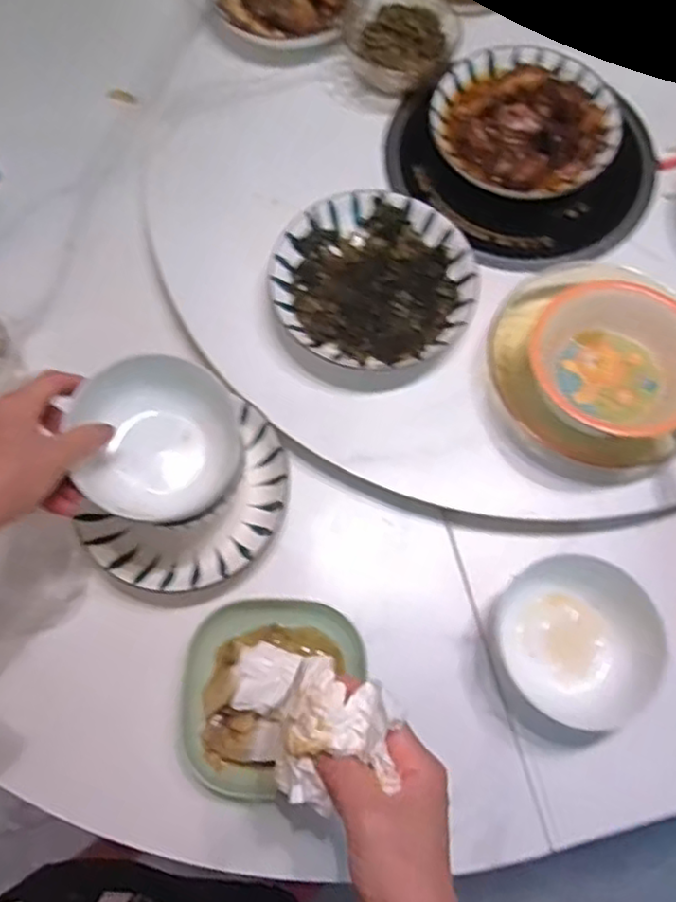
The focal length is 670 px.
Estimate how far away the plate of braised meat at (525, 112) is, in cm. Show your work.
Opposite edges: (429, 122), (622, 122)
Real span: about 19.0 cm
Apparent span = 622 - 429 = 193 px
Depth = focal length * real span / apparent span = 670 * 19.0 / 193 = 66.0 cm
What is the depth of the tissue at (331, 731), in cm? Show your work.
Opposite edges: (323, 657), (323, 815)
Real span: about 9.1 cm
Apparent span = 815 - 657 = 158 px
Depth = focal length * real span / apparent span = 670 * 9.1 / 158 = 38.6 cm
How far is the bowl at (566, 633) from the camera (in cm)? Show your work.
Opposite edges: (489, 647), (668, 647)
Real span: about 14.3 cm
Apparent span = 668 - 489 = 179 px
Depth = focal length * real span / apparent span = 670 * 14.3 / 179 = 53.5 cm
